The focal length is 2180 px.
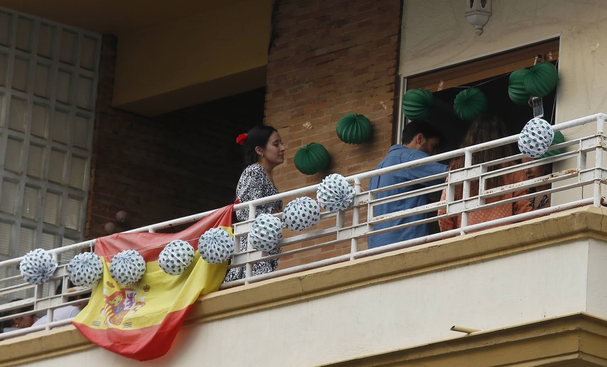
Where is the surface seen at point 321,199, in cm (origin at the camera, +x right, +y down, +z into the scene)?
(13, 11, 1573)

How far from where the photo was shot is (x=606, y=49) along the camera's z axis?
1814cm

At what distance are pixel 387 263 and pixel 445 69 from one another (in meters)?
5.74

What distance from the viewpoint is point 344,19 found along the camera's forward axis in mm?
21942

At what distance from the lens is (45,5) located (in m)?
24.3

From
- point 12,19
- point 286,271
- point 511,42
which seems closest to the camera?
point 286,271

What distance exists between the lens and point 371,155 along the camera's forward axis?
2078cm

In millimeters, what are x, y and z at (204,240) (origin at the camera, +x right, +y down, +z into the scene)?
(-742, 428, 16408)

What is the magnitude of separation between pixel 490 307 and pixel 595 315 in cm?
103

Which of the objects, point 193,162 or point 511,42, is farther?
point 193,162

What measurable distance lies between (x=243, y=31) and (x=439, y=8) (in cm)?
367

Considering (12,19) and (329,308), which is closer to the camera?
(329,308)

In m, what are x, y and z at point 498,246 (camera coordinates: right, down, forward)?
(1.24, 0.40, 13.86)

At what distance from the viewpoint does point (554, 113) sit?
1878 cm

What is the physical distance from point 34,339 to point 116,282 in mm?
1060

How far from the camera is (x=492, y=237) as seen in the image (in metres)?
13.9

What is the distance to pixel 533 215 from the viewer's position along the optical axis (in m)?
13.9

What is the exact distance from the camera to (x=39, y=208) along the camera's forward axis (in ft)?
79.5

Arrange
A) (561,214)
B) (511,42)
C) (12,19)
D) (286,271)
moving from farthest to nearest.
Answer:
(12,19), (511,42), (286,271), (561,214)

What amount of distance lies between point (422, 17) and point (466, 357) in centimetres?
763

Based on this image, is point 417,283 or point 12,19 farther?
point 12,19

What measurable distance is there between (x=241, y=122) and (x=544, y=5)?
29.1 feet

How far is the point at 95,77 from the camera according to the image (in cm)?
2546
